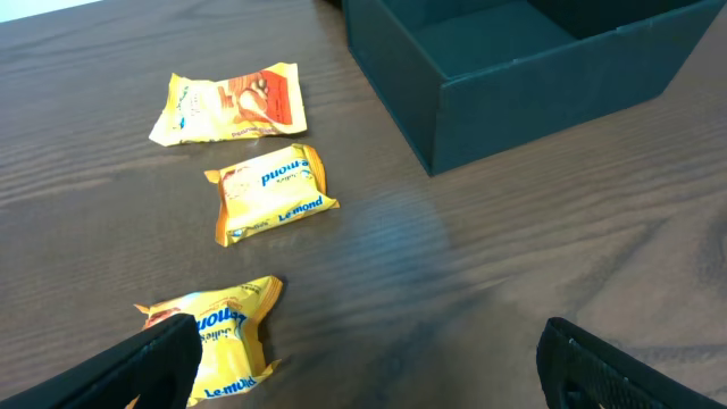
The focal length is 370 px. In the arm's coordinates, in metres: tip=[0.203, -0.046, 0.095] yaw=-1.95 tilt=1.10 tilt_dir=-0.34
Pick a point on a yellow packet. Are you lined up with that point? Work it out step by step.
Yellow packet: pixel (245, 107)
Where the gripper would land if lowered vertically: (380, 404)
Error right in the image ≈ -0.097 m
Error up in the image ≈ 0.198 m
Image right, in the arm's axes = (cos(yaw), sin(yaw)) = (cos(-1.95), sin(-1.95)) = (-0.370, -0.929)
Image up, in the arm's axes = (-sin(yaw), cos(yaw)) = (0.929, -0.370)
Move = error right * image right + error up * image up = -0.097 * (-0.370, -0.929) + 0.198 * (0.929, -0.370) = (0.220, 0.017) m
New position = tip + move = (0.203, -0.046) + (0.220, 0.017) = (0.423, -0.029) m
Length of the move = sqrt(0.220^2 + 0.017^2) = 0.221 m
Lined up (within 0.02 m)? 0.221 >= 0.02, so no
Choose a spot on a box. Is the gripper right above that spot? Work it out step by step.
Box: pixel (493, 72)
Where the gripper would land if lowered vertically: (380, 404)
Error right in the image ≈ 0.069 m
Error up in the image ≈ 0.151 m
Image right, in the arm's axes = (cos(yaw), sin(yaw)) = (cos(-1.95), sin(-1.95)) = (-0.370, -0.929)
Image up, in the arm's axes = (-sin(yaw), cos(yaw)) = (0.929, -0.370)
Move = error right * image right + error up * image up = 0.069 * (-0.370, -0.929) + 0.151 * (0.929, -0.370) = (0.115, -0.120) m
New position = tip + move = (0.203, -0.046) + (0.115, -0.120) = (0.318, -0.166) m
Length of the move = sqrt(0.115^2 + (-0.120)^2) = 0.166 m
Lined up (within 0.02 m)? 0.166 >= 0.02, so no
